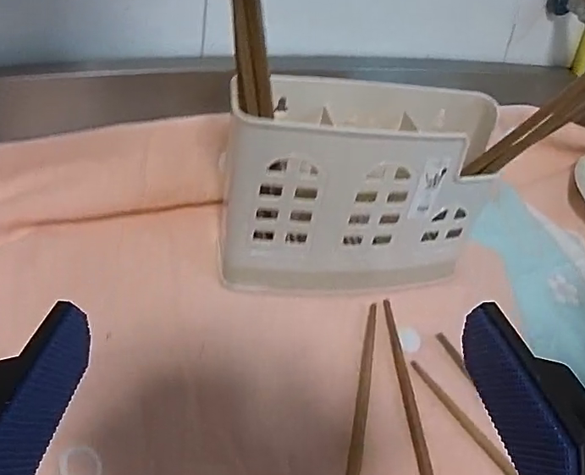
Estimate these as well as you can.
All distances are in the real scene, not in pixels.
[INFO] Euclidean distance point (249, 278) to point (451, 3): 32.1cm
[INFO] farther item, point (451, 3) vs point (553, 450): point (451, 3)
[INFO] point (77, 270) depth estimate: 36.2cm
